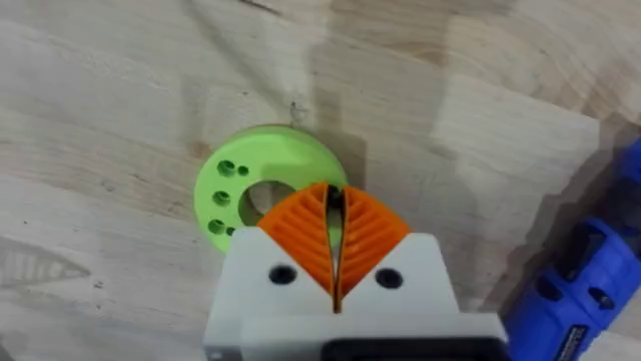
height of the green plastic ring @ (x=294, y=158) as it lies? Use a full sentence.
The green plastic ring @ (x=294, y=158) rises 20 mm from the table.
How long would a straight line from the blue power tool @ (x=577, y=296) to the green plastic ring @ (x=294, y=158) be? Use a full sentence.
The direct distance between the blue power tool @ (x=577, y=296) and the green plastic ring @ (x=294, y=158) works out to 186 mm.
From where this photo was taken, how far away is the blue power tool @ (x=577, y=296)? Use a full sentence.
The blue power tool @ (x=577, y=296) sits 218 mm from the camera.
